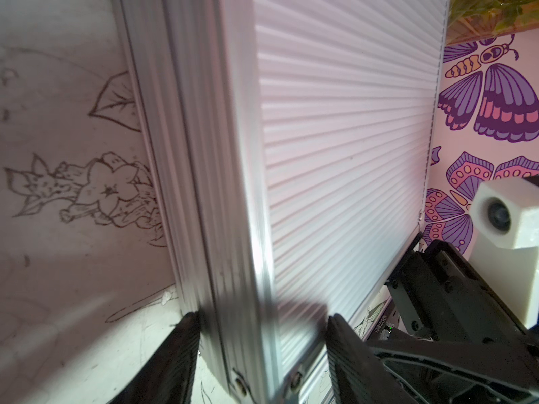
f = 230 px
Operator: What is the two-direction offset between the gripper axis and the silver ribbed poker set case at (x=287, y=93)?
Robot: Right 0.2 inches, then up 3.3 inches.
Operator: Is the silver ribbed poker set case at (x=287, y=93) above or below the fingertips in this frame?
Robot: Above.
